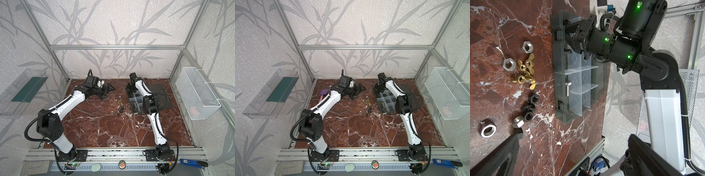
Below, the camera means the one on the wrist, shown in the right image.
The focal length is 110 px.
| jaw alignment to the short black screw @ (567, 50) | Left by 15 mm and up by 16 mm. |
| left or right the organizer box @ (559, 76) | Left. |
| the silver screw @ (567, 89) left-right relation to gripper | Left. |
